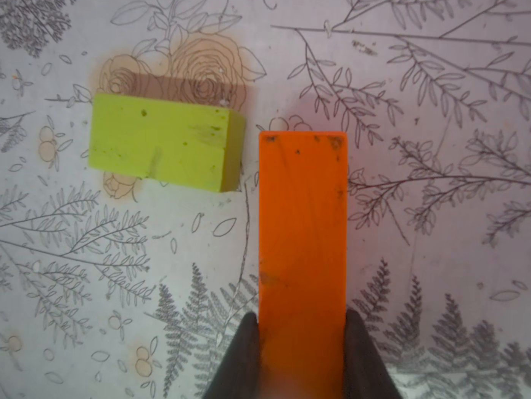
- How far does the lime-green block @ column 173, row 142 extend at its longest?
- Roughly 63 mm.
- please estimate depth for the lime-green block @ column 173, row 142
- The lime-green block @ column 173, row 142 sits about 99 mm away.
